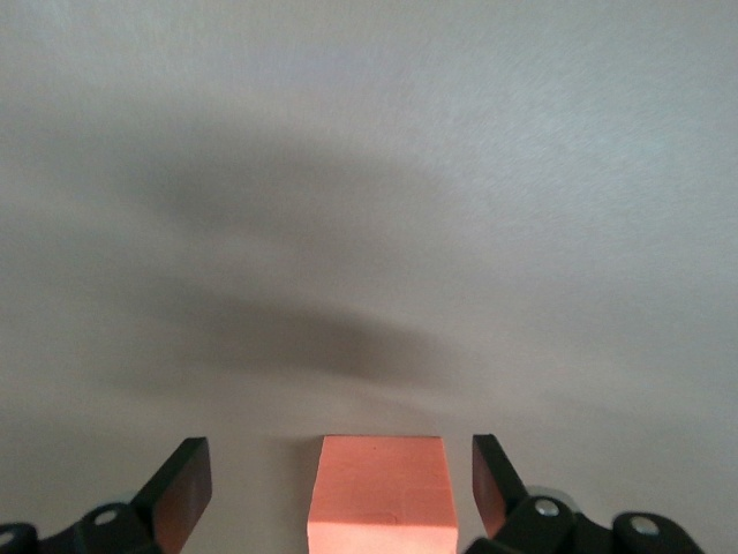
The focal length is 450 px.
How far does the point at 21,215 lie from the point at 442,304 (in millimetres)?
202

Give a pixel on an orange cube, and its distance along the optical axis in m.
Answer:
(382,491), 0.193 m

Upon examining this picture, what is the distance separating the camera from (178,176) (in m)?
0.200

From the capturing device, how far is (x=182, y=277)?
0.213m

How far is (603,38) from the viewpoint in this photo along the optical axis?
178mm

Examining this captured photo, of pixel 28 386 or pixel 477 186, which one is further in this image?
pixel 28 386

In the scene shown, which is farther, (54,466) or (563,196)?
(54,466)

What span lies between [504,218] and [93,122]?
7.34 inches

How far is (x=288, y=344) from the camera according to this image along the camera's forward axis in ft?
0.724

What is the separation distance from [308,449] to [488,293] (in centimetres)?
12.5

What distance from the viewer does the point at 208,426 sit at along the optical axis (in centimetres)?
23.5

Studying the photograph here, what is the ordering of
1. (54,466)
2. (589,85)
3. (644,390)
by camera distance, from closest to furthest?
(589,85) → (644,390) → (54,466)

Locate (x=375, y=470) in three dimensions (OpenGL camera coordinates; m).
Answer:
(0.002, -0.089, -0.206)

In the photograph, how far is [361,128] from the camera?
0.629 ft

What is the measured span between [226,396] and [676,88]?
0.249 meters

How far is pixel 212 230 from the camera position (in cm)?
20.6

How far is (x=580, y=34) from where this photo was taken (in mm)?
178

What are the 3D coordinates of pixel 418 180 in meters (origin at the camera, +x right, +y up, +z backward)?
(0.020, 0.043, -0.197)
